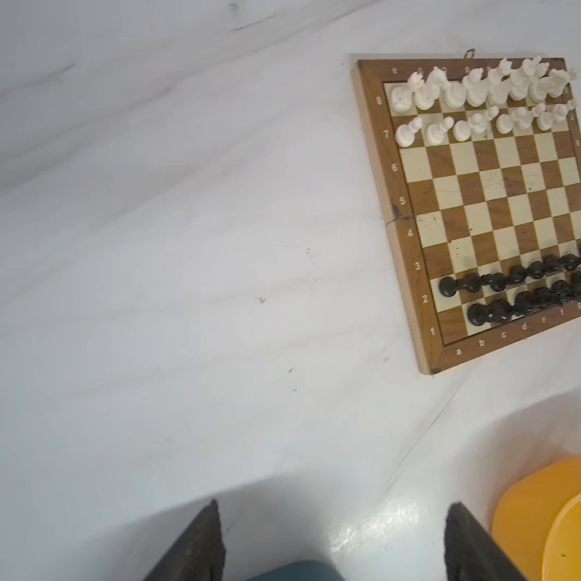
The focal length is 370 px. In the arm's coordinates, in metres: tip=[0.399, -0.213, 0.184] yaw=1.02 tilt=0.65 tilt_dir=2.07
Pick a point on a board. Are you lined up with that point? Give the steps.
Board: pixel (487, 203)
Where the gripper would land if lowered vertically: (243, 418)
Error right in the picture ≈ 0.206 m
Error up in the picture ≈ 0.167 m
Picture right, in the arm's axes = (cos(yaw), sin(yaw)) = (cos(1.02), sin(1.02)) = (0.523, 0.852)
Picture up, in the arm's axes = (-sin(yaw), cos(yaw)) = (-0.852, 0.523)
Move = error right * picture right + error up * picture up = 0.206 * (0.523, 0.852) + 0.167 * (-0.852, 0.523) = (-0.035, 0.263) m
Goal = tip + move = (0.399, -0.213) + (-0.035, 0.263) = (0.364, 0.050) m
Length of the move = sqrt((-0.035)^2 + 0.263^2) = 0.265 m
Lined up (within 0.02 m)? 0.265 >= 0.02, so no
